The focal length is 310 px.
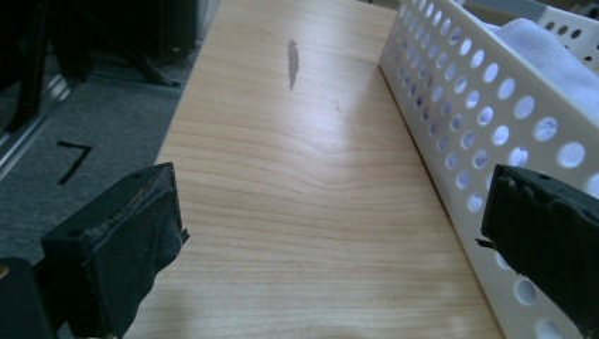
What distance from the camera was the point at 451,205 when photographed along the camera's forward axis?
16.8cm

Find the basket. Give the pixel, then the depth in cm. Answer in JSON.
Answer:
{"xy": [488, 133], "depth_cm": 14.4}

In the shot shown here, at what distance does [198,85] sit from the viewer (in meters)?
0.20

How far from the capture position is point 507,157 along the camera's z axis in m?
0.13

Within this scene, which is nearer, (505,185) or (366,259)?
(505,185)

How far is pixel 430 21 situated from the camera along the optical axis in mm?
203

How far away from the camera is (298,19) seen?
1.090 ft

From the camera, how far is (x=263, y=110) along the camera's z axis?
0.20 meters

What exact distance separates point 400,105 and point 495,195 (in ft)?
0.55

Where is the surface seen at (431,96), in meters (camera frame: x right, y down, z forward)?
(0.084, -0.047, 0.195)

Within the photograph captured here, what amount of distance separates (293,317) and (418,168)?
12.6cm

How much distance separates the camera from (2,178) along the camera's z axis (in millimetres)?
789

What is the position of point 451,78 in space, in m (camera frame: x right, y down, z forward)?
(0.088, -0.053, 0.176)

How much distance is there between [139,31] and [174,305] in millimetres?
1337

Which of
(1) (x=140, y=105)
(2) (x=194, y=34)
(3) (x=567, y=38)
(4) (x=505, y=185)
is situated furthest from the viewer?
(2) (x=194, y=34)

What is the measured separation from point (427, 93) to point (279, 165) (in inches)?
4.40

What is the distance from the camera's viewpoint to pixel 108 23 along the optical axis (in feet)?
3.70

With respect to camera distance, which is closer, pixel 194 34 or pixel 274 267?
pixel 274 267
